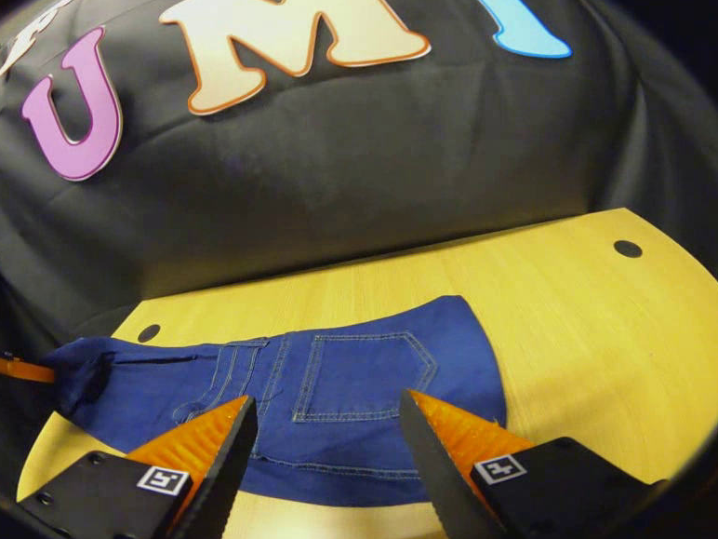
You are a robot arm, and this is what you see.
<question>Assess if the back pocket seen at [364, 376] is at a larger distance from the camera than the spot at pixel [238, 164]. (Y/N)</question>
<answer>N</answer>
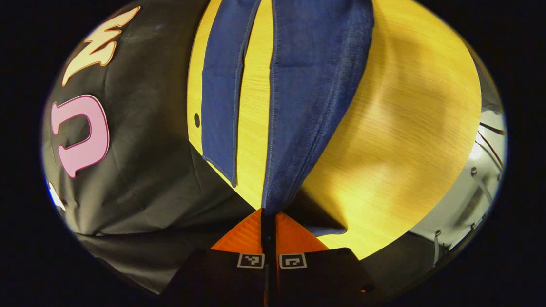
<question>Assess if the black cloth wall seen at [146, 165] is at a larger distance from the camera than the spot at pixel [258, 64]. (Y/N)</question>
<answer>Y</answer>
